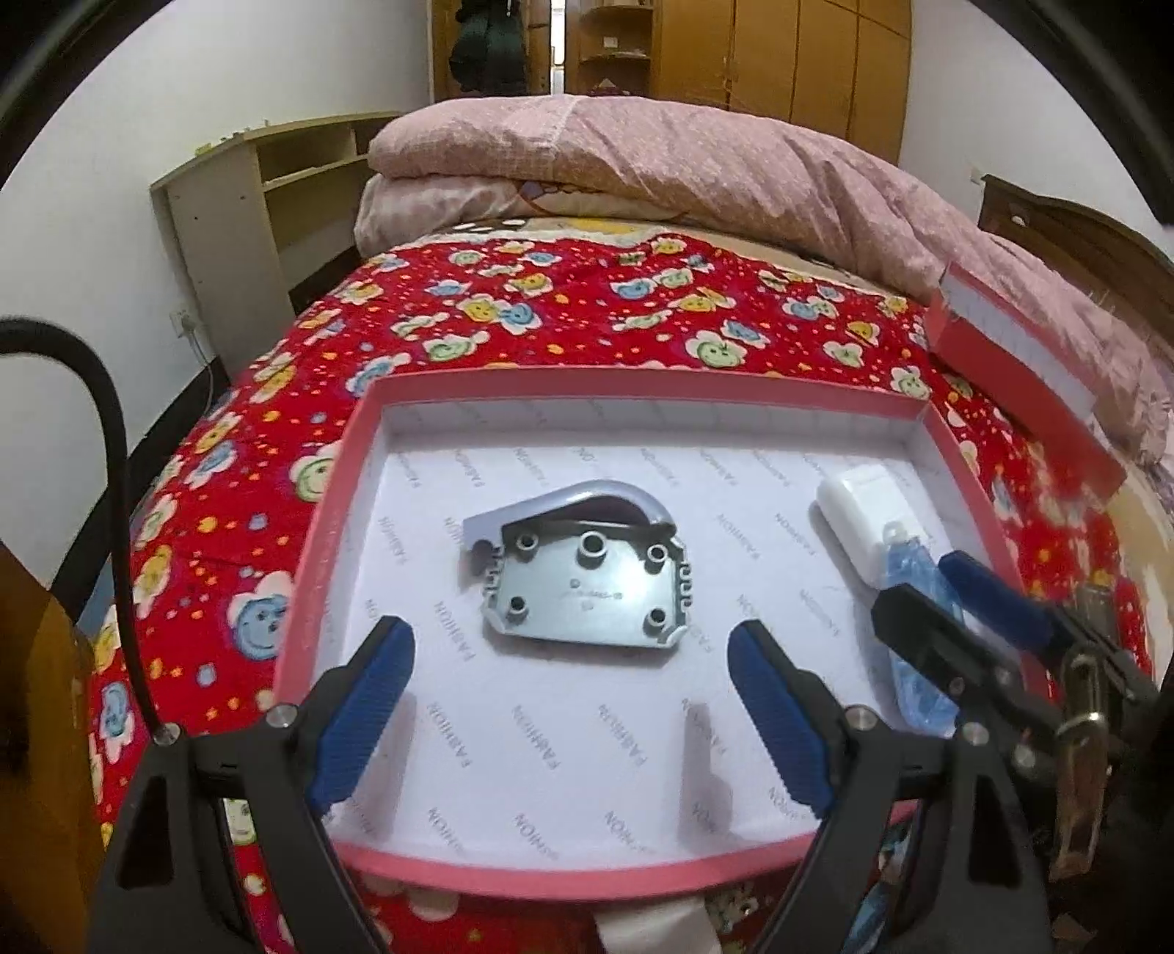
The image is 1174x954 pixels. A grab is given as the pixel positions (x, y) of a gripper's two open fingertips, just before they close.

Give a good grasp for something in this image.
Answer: [[558, 484], [616, 686]]

